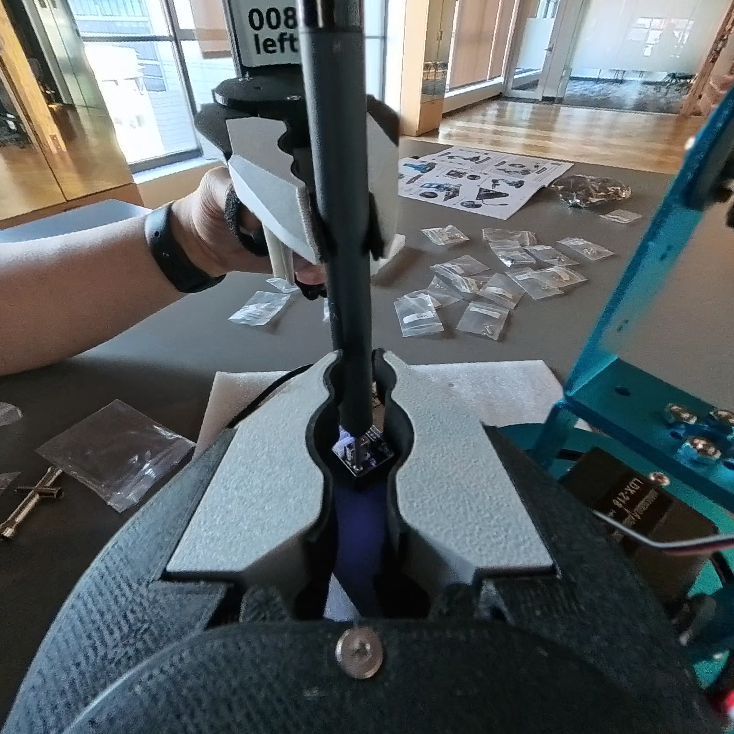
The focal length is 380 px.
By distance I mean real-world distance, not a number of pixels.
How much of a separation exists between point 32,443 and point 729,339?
1.967 ft

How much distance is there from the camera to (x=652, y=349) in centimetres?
35.9

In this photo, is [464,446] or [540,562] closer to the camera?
[540,562]

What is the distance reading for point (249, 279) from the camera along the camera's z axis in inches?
17.67

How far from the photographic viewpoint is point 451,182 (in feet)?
2.42

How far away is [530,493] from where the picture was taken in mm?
76

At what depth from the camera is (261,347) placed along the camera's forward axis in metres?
0.35

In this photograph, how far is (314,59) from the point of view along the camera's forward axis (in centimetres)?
9.5

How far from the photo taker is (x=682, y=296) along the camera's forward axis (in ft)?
1.43

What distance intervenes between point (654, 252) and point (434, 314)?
1.056ft

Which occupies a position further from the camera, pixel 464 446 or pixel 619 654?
pixel 464 446

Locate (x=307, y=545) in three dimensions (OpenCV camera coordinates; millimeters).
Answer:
(-11, 33, 67)

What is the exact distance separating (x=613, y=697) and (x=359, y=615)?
16.2 centimetres

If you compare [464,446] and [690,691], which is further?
[464,446]

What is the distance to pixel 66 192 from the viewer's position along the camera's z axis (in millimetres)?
2464

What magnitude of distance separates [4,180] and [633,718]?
321.8 centimetres

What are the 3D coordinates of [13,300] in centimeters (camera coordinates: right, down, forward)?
(-25.3, -4.6, 27.7)

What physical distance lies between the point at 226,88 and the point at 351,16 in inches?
5.35

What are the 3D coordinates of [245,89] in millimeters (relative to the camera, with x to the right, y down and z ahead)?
(-60, -136, 197)

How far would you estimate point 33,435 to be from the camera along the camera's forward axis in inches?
10.62

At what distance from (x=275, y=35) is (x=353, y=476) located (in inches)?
9.42
